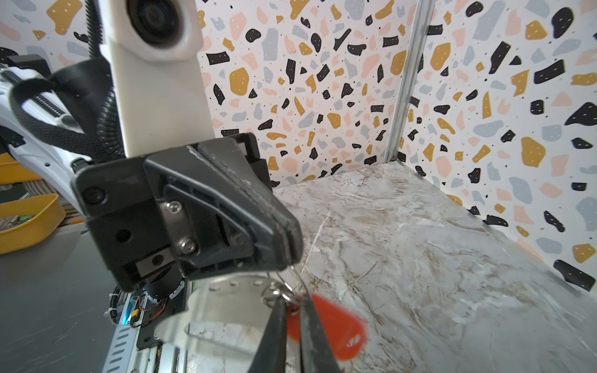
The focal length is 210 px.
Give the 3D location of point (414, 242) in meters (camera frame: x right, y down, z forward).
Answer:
(0.278, 0.126, 0.517)

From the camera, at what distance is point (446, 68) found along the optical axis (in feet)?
1.98

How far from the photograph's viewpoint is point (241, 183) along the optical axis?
3.40 inches

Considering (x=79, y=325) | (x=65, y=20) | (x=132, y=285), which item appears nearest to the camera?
(x=132, y=285)

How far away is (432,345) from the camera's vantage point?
356 mm

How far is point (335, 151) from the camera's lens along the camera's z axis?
2.587 ft

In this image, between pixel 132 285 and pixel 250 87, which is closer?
pixel 132 285

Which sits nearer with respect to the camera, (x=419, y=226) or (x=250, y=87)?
(x=419, y=226)

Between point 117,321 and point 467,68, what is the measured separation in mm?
946

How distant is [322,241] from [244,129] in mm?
385

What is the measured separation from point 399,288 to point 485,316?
0.14m

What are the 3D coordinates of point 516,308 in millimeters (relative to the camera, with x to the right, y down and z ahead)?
(399, 208, 400)

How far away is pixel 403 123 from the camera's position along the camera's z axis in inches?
30.74

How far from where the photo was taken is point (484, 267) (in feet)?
1.53

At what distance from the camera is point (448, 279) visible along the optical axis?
17.44 inches

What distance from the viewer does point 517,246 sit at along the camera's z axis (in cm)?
51.3

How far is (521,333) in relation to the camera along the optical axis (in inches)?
14.48

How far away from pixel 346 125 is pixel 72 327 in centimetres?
82.1

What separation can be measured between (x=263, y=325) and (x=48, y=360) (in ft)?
1.70

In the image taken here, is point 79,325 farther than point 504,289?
No

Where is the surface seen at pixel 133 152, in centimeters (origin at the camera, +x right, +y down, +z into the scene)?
(-8.6, -1.7, 10.9)

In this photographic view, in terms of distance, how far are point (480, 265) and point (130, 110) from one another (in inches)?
24.85

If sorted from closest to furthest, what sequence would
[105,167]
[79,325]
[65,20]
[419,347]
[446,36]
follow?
[105,167] → [419,347] → [79,325] → [65,20] → [446,36]
